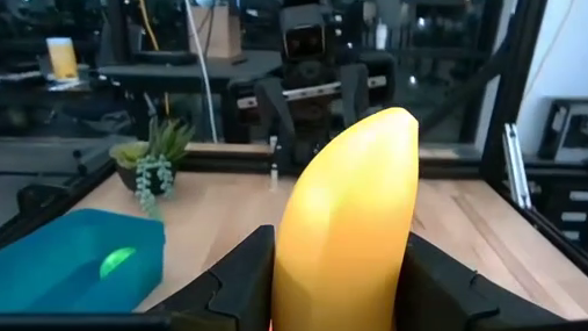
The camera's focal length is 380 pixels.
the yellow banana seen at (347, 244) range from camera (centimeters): 7.5
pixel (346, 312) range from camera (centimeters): 7.6
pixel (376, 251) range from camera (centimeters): 7.6
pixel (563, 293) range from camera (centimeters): 41.4
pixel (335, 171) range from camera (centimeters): 7.9
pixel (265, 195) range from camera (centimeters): 63.9
